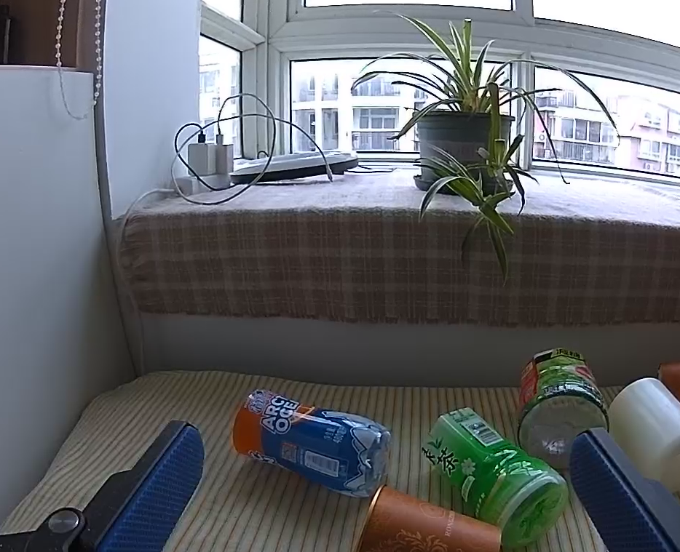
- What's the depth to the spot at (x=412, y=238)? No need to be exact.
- The spot at (x=412, y=238) lies at roughly 19 in from the camera.
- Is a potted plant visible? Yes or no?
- Yes.
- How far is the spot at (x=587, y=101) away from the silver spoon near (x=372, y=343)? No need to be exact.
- I don't see the silver spoon anywhere in the frame.
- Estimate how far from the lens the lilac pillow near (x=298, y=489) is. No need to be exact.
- There isn't a lilac pillow in this view.
